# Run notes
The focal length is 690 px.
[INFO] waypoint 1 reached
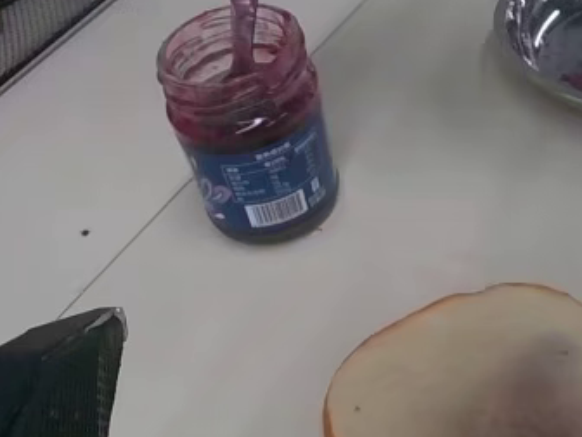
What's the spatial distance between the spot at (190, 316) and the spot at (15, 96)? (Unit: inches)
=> 8.3 inches.
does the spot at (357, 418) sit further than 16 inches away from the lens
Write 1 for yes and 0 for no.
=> 0
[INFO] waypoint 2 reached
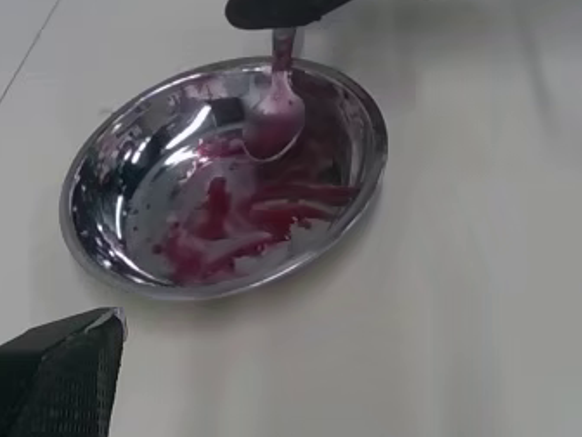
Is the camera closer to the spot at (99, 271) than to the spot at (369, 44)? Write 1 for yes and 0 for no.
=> 1
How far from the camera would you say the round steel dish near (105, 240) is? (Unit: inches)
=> 11.0 inches.
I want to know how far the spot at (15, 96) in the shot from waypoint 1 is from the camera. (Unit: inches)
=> 15.7 inches.
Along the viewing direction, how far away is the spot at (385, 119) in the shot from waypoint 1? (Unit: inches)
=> 12.6 inches.
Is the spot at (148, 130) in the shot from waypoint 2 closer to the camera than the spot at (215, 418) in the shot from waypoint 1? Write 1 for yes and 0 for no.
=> 0
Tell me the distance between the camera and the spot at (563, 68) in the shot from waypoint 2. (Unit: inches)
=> 12.5 inches.
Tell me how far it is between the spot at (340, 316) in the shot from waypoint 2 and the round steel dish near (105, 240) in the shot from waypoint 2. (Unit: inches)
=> 4.0 inches.
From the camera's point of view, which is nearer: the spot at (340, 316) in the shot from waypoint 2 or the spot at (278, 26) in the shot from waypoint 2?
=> The spot at (340, 316) in the shot from waypoint 2.
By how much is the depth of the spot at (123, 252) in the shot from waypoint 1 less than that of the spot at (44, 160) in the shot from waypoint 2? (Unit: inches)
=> 2.2 inches.
